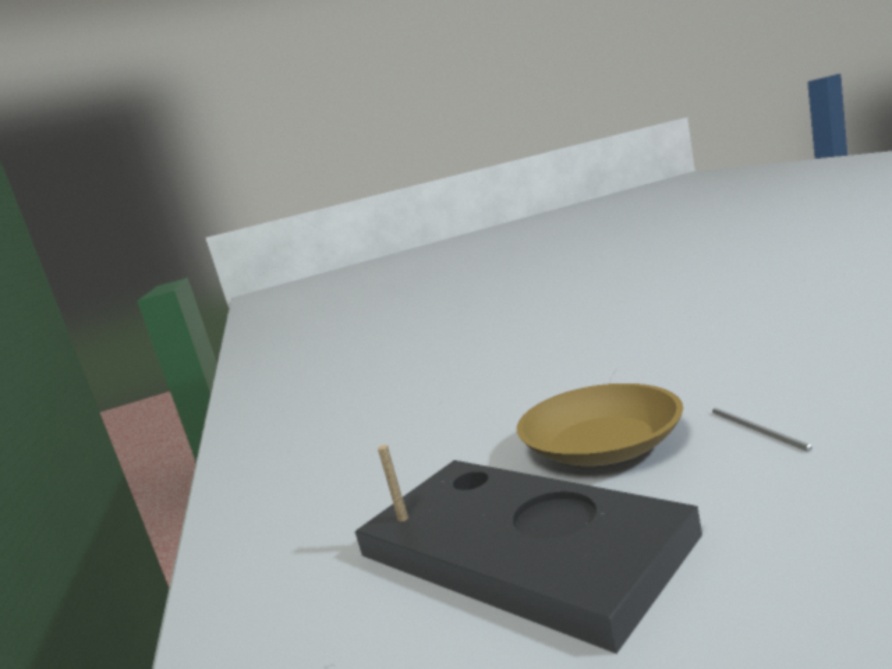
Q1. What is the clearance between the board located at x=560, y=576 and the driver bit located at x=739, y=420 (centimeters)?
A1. 7.0 centimetres.

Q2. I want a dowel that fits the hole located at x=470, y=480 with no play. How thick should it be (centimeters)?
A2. 1.6 centimetres.

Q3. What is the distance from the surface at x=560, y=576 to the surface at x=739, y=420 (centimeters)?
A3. 14.0 centimetres.

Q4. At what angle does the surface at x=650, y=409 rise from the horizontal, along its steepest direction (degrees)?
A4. 42 degrees.

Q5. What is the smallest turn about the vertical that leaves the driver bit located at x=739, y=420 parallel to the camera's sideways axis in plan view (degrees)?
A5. 72 degrees.

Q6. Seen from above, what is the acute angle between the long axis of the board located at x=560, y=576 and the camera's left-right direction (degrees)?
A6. 43 degrees.

